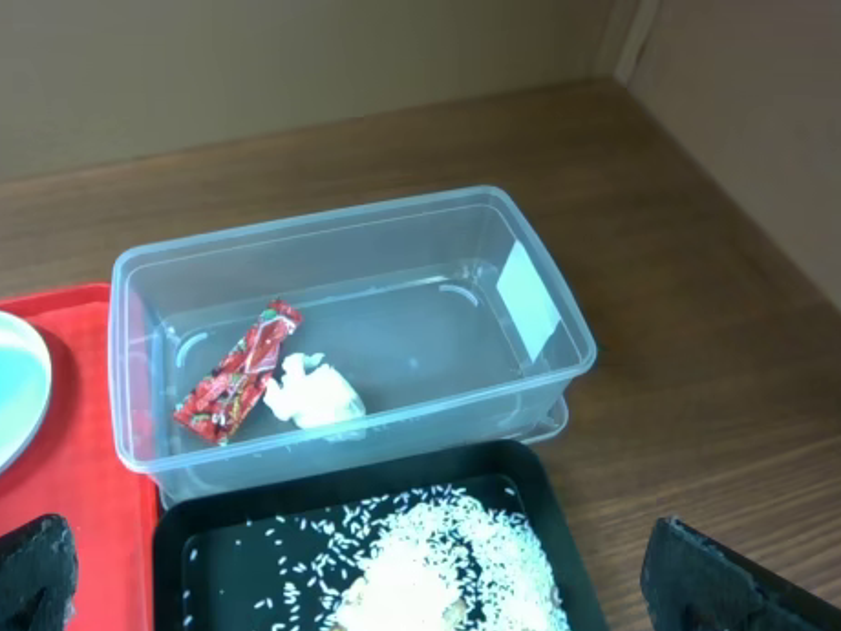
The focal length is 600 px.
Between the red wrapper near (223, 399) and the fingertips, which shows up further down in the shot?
the fingertips
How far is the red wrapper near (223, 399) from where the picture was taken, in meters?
0.462
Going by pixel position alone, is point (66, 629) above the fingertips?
no
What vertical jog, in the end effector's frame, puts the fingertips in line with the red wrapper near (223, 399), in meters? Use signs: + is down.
0.172
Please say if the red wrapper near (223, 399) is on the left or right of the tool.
left
